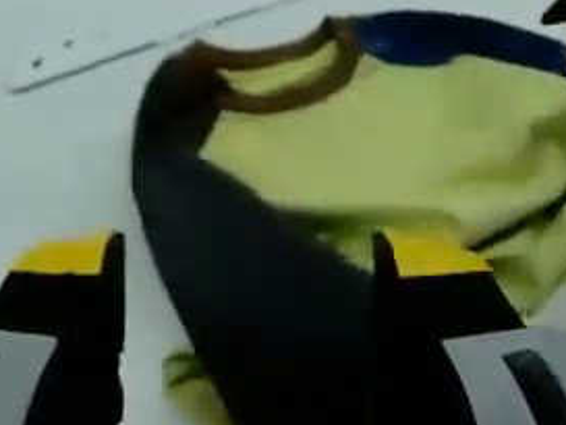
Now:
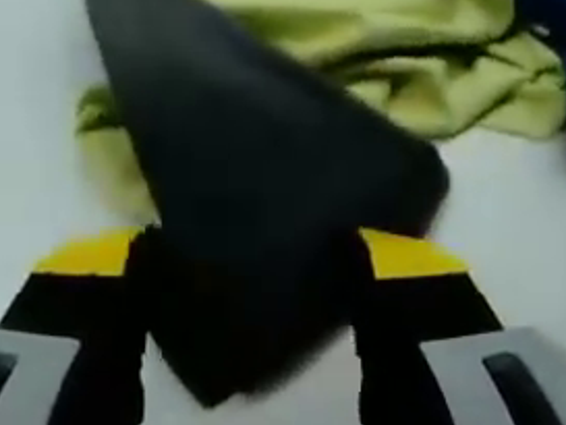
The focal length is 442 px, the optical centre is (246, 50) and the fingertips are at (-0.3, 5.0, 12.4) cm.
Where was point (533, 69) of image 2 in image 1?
out of view
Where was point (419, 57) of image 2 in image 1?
[509, 237]
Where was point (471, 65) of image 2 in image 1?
[555, 216]
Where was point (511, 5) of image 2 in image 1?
out of view
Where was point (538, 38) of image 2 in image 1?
out of view
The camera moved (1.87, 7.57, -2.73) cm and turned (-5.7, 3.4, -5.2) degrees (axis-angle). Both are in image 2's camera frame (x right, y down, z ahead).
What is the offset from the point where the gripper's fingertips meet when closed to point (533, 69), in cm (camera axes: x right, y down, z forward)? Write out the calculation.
Same point in image 1: out of view, so can't triangulate
Depth by eye ~ 21.5 cm
Right of the camera ~ 16.5 cm
Down from the camera ~ 1.1 cm
Offset = (right, down, depth) - fingertips = (16.5, 1.1, 21.5) - (-0.3, 5.0, 12.4) = (16.8, -3.9, 9.1) cm
Between the fingers? no
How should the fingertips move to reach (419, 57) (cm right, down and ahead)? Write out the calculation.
Same point in image 1: (509, 237)
Lens distortion: too large to triangulate
Depth by eye ~ 21.2 cm
Right of the camera ~ 8.8 cm
Down from the camera ~ 0.3 cm
Offset = (right, down, depth) - fingertips = (8.8, 0.3, 21.2) - (-0.3, 5.0, 12.4) = (9.1, -4.7, 8.8) cm
Between the fingers? no
